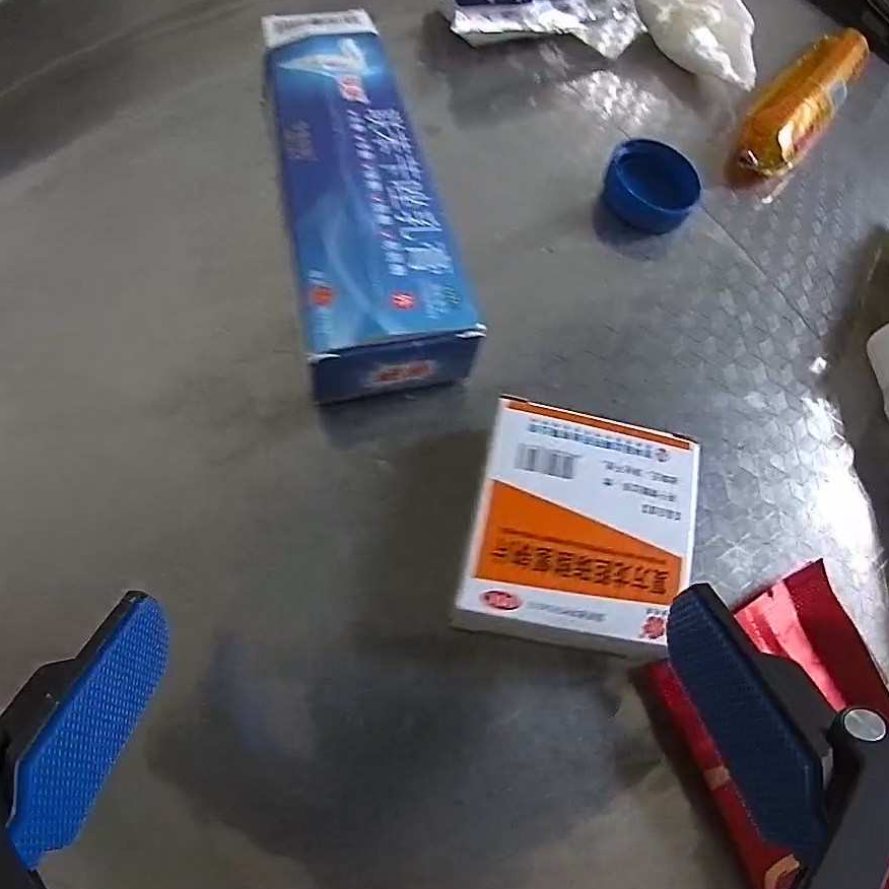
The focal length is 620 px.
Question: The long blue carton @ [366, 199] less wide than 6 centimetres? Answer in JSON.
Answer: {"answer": true}

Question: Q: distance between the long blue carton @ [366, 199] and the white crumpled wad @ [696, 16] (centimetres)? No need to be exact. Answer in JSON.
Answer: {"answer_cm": 19}

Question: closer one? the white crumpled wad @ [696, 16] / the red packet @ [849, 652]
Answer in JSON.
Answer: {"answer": "red packet"}

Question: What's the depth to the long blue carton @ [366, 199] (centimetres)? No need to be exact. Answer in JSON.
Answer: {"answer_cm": 15}

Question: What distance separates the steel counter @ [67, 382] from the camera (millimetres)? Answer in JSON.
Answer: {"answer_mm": 161}

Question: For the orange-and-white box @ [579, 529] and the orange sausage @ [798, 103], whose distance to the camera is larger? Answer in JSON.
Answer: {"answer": "orange sausage"}

